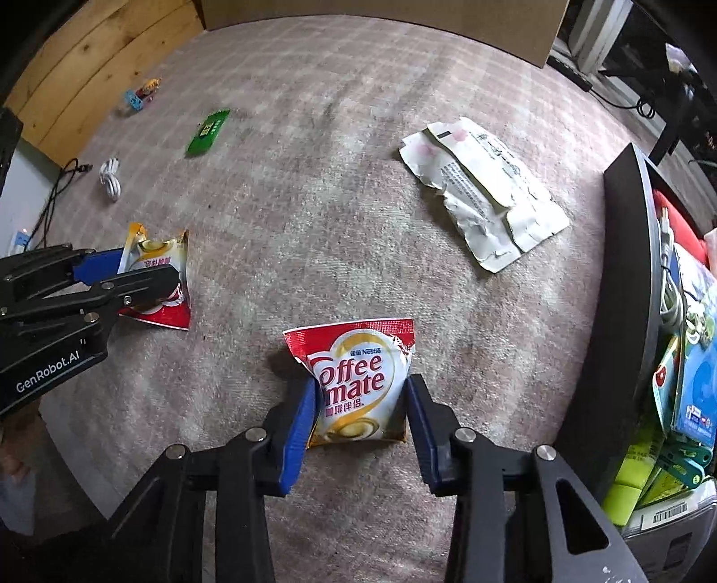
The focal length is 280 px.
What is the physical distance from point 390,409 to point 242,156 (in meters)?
0.186

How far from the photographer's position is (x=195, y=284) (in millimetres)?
145

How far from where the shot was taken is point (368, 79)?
169 mm

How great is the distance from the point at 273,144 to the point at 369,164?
2.80 inches

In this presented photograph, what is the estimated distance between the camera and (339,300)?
13.8cm

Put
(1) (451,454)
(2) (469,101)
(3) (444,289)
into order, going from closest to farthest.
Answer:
(1) (451,454)
(3) (444,289)
(2) (469,101)

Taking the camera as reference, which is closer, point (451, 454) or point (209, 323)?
point (451, 454)

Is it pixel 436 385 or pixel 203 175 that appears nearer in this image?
pixel 436 385

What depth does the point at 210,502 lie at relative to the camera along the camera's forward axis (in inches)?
4.80

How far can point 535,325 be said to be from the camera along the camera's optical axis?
0.130 metres

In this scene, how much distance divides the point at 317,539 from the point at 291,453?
96 millimetres

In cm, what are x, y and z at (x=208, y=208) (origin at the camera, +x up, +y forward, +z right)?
(6.8, 15.4, -10.1)

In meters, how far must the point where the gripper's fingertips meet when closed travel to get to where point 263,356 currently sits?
0.053

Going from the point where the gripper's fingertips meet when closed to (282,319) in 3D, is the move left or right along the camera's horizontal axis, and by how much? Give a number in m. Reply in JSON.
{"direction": "left", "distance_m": 0.041}

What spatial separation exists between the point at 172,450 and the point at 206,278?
108mm

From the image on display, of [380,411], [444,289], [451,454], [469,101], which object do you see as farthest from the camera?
[469,101]

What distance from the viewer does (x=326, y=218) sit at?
0.481 feet

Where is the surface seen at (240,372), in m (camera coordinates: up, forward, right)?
(-0.033, 0.135, -0.063)

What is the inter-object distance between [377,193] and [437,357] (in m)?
0.096

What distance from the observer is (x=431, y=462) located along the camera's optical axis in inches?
2.75

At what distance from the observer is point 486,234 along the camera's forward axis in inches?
5.28

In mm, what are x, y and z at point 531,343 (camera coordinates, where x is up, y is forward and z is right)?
(-18, 128, 92)

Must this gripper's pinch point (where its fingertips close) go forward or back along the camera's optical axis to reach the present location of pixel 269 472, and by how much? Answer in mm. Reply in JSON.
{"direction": "back", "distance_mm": 64}

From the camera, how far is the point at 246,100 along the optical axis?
17.4cm

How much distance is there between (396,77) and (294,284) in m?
0.194

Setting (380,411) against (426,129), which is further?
(426,129)

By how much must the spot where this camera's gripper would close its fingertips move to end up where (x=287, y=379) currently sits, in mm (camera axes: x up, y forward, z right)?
(2, 4, -38)
